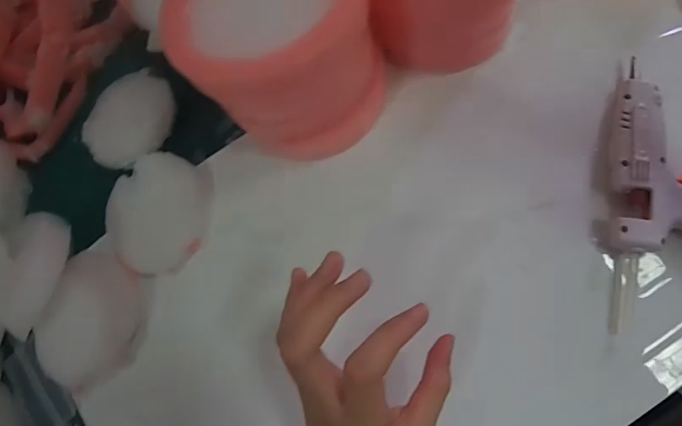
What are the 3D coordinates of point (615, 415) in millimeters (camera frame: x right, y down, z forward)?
(171, 130, 279)

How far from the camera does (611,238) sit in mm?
292

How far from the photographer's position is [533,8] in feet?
1.146

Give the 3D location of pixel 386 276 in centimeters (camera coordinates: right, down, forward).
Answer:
(2.9, 4.0, 32.7)

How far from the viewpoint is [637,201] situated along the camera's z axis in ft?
0.953

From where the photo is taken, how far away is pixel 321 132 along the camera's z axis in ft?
1.002

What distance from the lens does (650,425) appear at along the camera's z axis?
38.1 cm

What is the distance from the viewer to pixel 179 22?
0.797ft

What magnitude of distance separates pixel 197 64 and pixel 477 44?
0.613ft

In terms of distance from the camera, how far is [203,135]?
1.191 feet

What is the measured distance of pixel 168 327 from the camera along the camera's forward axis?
33.6 centimetres

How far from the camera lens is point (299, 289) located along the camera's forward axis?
235mm

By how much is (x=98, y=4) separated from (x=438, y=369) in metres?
0.410

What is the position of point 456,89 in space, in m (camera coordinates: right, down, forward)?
(0.075, -0.085, 0.344)
